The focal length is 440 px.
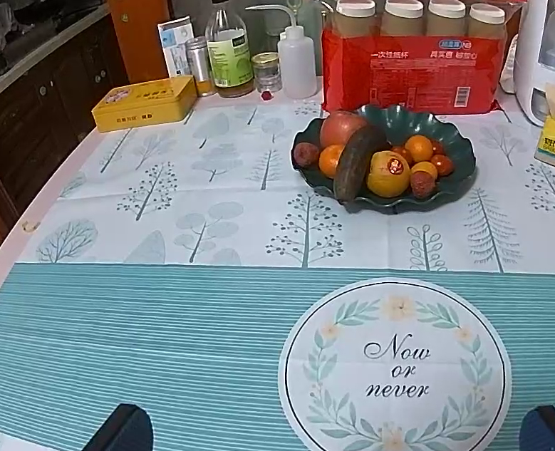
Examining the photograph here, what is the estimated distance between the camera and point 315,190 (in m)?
0.551

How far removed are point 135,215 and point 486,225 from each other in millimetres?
441

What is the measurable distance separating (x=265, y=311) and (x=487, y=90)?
51.1 centimetres

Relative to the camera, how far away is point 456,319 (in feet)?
1.246

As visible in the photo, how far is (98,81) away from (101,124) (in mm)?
1404

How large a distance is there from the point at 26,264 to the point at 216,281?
0.958 feet

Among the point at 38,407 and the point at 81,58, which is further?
the point at 81,58

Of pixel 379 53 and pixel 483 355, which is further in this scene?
pixel 379 53

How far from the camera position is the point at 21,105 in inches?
56.36

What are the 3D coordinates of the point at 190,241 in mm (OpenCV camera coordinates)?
(-103, 17, 511)

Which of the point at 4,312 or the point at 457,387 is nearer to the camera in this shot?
the point at 457,387

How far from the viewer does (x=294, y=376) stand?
0.361m

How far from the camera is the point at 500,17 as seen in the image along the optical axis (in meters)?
0.546

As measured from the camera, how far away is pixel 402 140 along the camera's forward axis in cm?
61.1

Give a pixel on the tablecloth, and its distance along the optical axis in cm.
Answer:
[163, 330], 41.8 cm

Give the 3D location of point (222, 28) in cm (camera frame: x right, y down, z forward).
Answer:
(-10.5, -35.5, 73.1)

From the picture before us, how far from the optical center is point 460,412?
0.311 m

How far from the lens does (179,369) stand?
1.252 ft
